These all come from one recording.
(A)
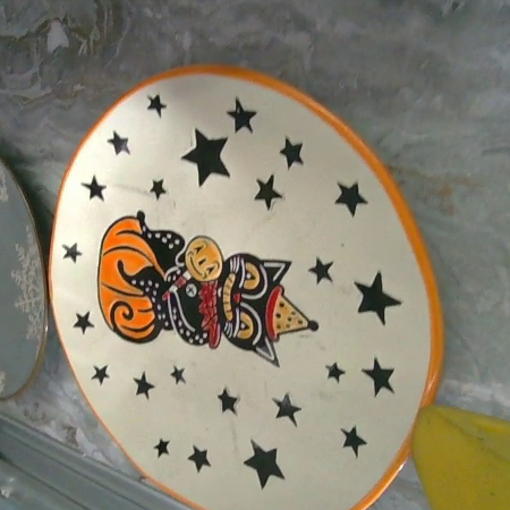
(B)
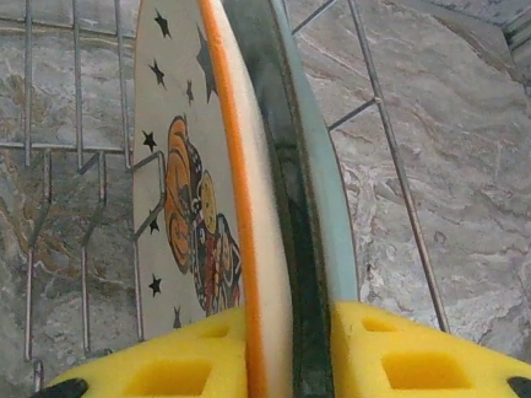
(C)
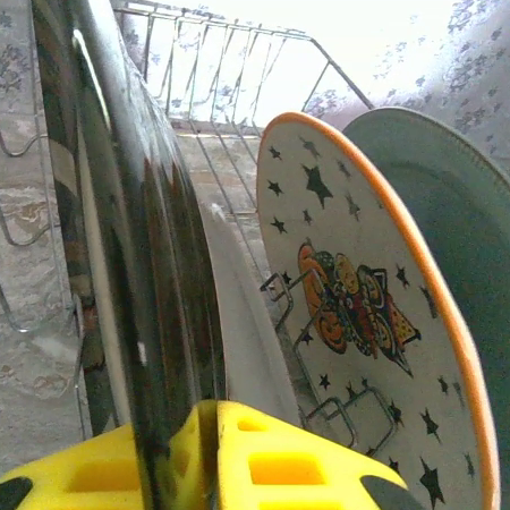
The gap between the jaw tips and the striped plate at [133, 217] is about 5.6 centimetres.
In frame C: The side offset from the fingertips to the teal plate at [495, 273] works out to 12.2 centimetres right.
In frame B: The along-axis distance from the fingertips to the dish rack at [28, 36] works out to 22.3 centimetres.
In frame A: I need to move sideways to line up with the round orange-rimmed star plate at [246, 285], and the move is 2.6 centimetres right.
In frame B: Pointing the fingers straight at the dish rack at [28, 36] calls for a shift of 16.2 centimetres left and 0.9 centimetres up.
